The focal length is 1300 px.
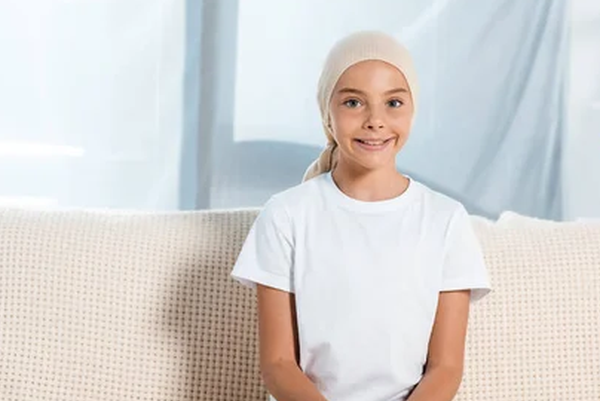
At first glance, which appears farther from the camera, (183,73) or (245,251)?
(183,73)

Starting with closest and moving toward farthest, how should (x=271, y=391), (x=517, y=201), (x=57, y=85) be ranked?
1. (x=271, y=391)
2. (x=57, y=85)
3. (x=517, y=201)

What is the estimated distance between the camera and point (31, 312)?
2005 mm

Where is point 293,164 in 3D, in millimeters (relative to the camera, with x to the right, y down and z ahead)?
(-18, -96, 3448)

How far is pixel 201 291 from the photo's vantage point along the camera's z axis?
6.70ft

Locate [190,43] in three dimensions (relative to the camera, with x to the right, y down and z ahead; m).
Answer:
(-0.28, -0.40, 3.34)

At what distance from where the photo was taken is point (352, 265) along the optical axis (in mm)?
1812

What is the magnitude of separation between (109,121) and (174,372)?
1368 millimetres

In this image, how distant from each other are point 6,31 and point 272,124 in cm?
72

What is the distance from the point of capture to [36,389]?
198 centimetres

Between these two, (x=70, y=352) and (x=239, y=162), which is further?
(x=239, y=162)

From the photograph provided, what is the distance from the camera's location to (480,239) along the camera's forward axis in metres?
2.11

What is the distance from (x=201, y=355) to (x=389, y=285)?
37 centimetres

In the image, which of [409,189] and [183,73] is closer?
[409,189]

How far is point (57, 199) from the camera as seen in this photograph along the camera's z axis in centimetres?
321

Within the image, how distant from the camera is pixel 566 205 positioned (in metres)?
3.86

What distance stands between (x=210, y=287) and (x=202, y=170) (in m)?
1.34

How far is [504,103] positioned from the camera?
12.3 ft

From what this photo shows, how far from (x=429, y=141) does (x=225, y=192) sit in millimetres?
638

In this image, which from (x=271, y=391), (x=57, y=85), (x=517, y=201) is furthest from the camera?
(x=517, y=201)

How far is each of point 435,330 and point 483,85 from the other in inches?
77.3

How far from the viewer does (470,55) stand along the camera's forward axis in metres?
3.69

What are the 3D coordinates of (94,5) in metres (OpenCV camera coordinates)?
(-0.51, -0.48, 3.23)
